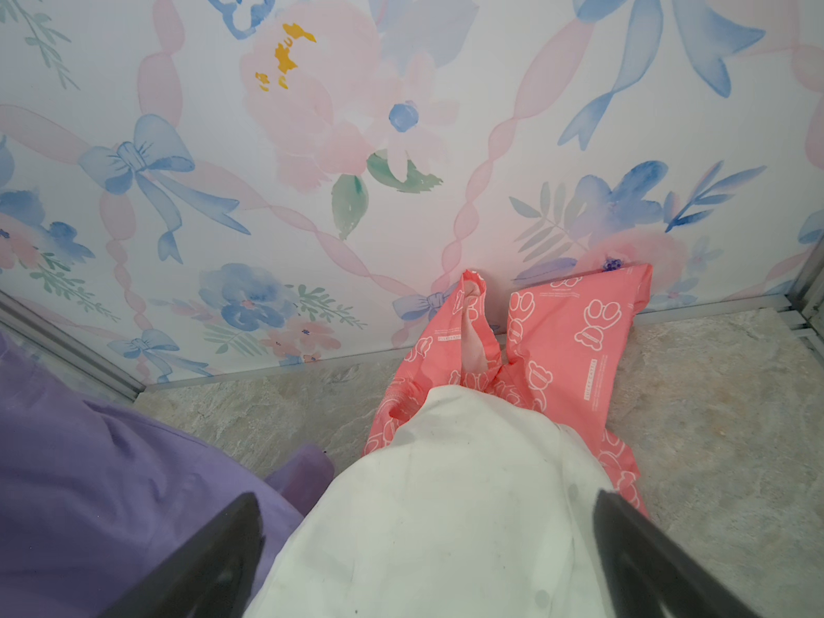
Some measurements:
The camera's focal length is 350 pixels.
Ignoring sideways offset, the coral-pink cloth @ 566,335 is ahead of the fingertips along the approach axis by 0.29 metres.
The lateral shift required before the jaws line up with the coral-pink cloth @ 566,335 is 0.17 metres to the right.
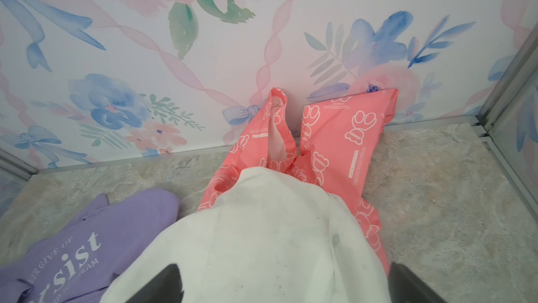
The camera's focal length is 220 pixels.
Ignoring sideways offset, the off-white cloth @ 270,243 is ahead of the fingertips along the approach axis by 0.11 metres.
